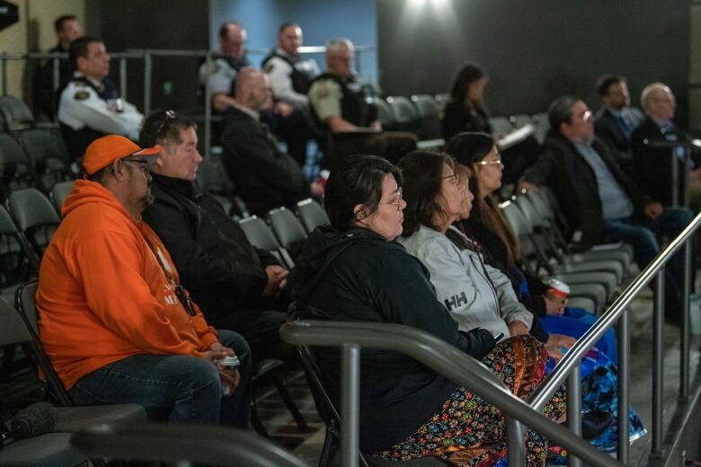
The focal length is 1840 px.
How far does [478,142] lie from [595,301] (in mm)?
1673

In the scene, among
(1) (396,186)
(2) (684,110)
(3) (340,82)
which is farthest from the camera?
(2) (684,110)

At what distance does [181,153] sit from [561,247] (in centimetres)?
509

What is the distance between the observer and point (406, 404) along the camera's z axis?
16.0 feet

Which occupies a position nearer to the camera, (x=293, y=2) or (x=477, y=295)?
(x=477, y=295)

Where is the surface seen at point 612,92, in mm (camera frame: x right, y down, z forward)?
(2085, -1127, 14611)

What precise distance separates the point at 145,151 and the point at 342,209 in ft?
3.70

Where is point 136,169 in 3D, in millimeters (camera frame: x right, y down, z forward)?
(-718, -215, 6148)

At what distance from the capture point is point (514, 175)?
1378 cm

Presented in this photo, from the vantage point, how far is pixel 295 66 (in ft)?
52.1

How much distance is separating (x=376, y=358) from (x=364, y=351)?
4 cm

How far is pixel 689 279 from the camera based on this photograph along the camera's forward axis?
7.50m

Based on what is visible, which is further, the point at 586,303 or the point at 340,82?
the point at 340,82

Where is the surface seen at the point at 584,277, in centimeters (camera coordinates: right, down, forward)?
(128, 24, 1002)

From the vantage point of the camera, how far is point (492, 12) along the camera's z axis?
1952cm

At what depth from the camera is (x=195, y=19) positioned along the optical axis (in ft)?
62.8

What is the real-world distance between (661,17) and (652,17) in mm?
141

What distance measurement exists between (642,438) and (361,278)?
326 centimetres

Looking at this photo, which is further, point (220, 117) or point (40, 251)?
point (220, 117)

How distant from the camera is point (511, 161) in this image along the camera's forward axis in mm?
13782

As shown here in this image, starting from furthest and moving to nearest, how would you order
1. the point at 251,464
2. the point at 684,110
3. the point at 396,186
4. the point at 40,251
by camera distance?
the point at 684,110 → the point at 40,251 → the point at 396,186 → the point at 251,464

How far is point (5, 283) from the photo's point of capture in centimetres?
960

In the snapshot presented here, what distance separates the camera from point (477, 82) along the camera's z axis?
1323cm
